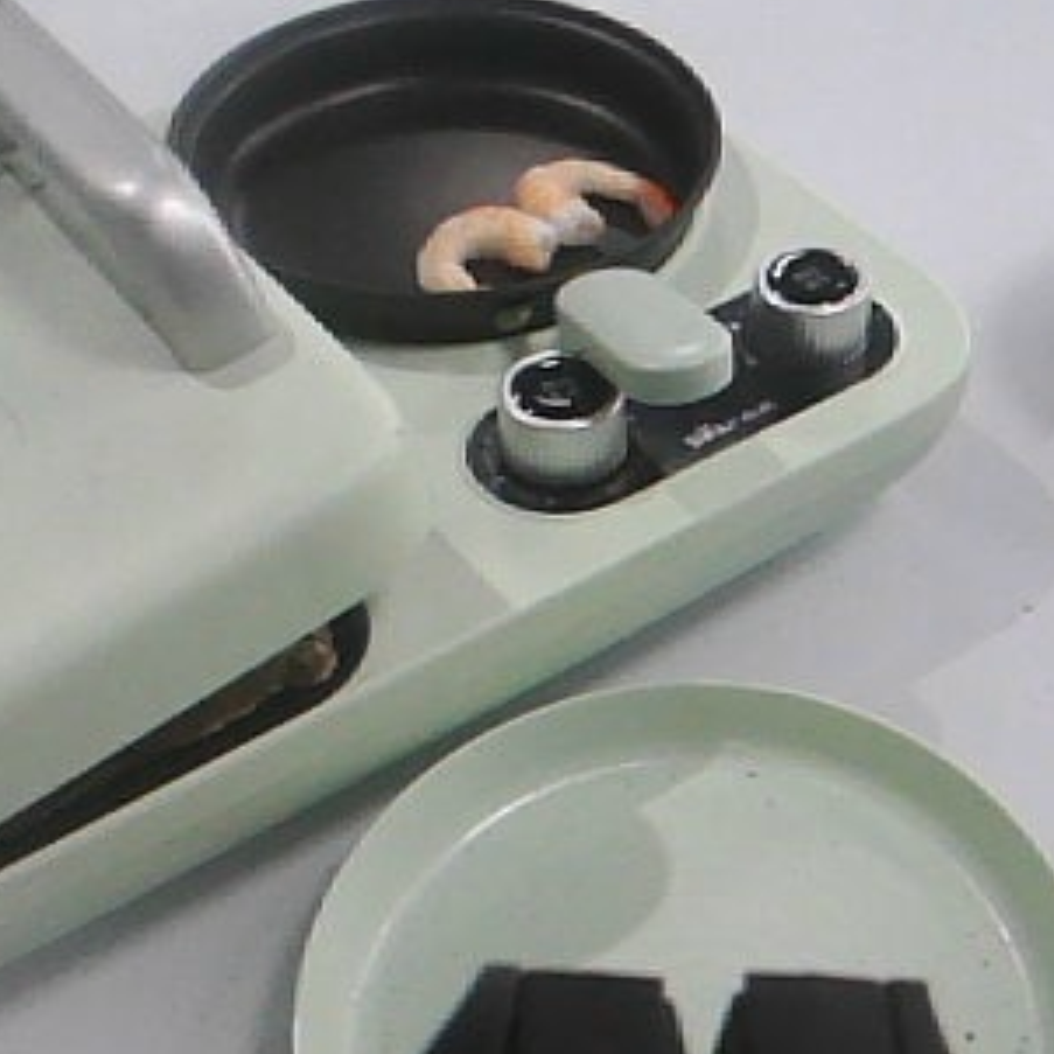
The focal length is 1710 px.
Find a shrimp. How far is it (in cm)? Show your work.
Pixel: (488, 232)
Opposite edges: (417, 263), (552, 227)
Size in pixels = sqrt((552 - 417)^2 + (263 - 227)^2) = 140 px
Real size: about 4.2 cm
Distance from the camera = focal length * real size / size in pixels = 1710 * 4.2 / 140 = 51.3 cm
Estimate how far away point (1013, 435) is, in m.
0.556
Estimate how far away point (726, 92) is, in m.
0.682
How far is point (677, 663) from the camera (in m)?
0.487
